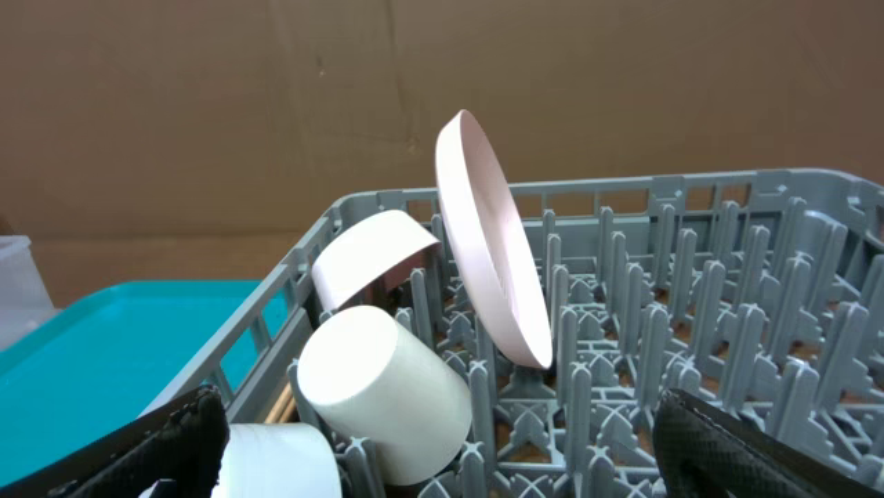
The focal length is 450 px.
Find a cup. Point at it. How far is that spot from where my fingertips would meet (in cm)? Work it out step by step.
Where the fingertips would meet: at (437, 411), depth: about 9.5 cm
Cup: at (388, 381), depth: about 21.2 cm
Forward = object depth - fingertip depth = 21.2 - 9.5 = 11.7 cm
Right of the fingertips: about -2.3 cm
Down from the fingertips: about 2.9 cm
Straight-line distance = sqrt(forward^2 + right^2 + down^2) = sqrt(11.7^2 + (-2.3)^2 + 2.9^2) = 12.3 cm
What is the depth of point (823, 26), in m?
0.473
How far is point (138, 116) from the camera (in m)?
0.655
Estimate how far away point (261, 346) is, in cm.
32.1
